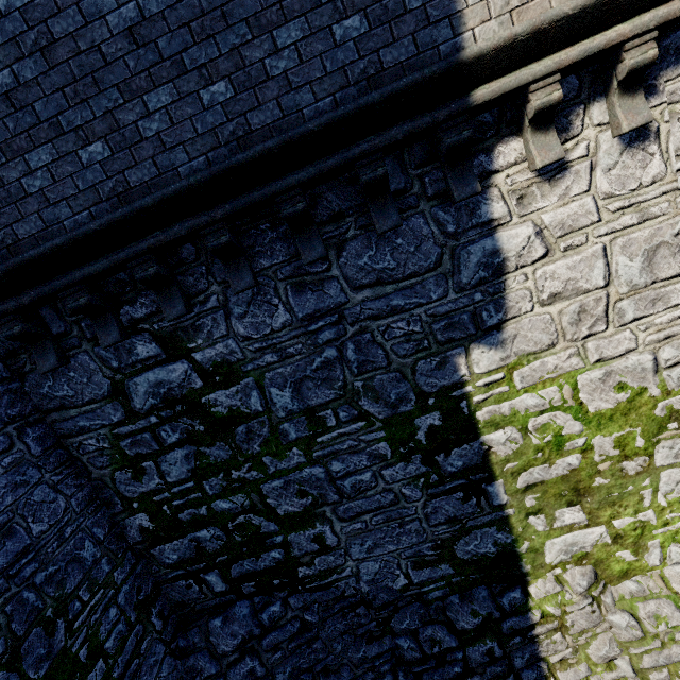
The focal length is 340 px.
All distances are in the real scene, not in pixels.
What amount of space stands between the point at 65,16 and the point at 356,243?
12.2 ft

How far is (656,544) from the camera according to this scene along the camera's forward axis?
561 centimetres

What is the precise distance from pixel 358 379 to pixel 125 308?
3.38 metres

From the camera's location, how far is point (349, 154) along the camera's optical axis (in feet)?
12.4

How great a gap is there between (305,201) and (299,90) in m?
1.07

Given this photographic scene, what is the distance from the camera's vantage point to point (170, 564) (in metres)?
5.82

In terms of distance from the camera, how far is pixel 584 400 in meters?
4.96

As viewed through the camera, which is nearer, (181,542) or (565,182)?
(565,182)

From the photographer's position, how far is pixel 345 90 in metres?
3.55

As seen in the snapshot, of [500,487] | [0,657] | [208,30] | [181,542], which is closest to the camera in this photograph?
[208,30]

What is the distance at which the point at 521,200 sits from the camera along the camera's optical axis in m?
4.27

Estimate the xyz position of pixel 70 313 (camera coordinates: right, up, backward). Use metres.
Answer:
(-3.73, 0.36, -4.71)

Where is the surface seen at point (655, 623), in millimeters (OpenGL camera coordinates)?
(5168, -4646, -5578)

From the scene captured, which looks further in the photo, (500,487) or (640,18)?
(500,487)

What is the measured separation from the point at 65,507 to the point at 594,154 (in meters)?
8.53

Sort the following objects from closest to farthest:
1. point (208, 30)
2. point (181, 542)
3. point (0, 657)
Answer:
point (208, 30) → point (0, 657) → point (181, 542)

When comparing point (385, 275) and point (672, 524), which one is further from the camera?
point (672, 524)

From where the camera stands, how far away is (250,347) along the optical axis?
4.81 metres

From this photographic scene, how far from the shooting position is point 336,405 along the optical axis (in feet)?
16.5

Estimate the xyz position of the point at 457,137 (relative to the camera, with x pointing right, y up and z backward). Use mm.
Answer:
(1304, 2248, -3775)

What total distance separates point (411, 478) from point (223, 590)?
3.91 meters

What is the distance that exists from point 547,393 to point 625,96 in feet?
12.2

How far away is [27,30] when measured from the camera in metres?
3.45
